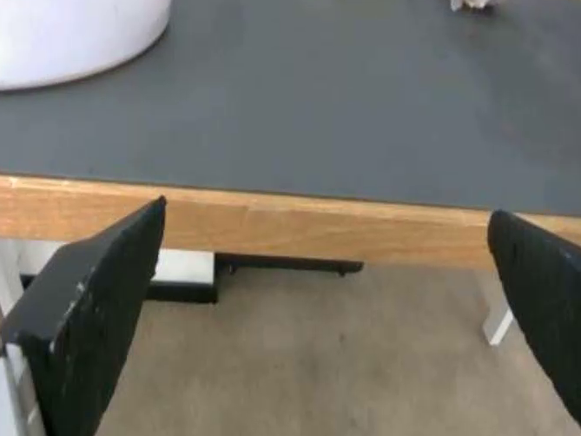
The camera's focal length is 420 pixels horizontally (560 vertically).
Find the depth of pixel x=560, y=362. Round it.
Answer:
10 centimetres
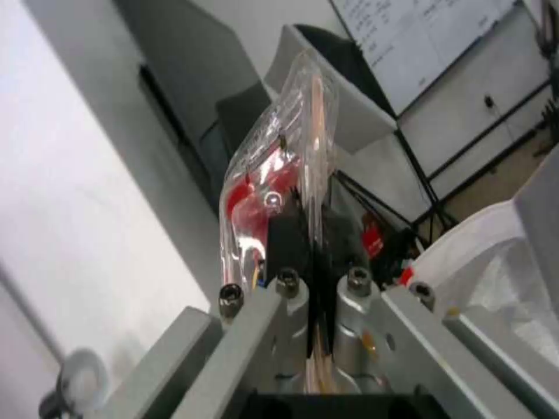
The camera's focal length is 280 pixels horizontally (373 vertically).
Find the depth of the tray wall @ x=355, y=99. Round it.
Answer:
149 centimetres
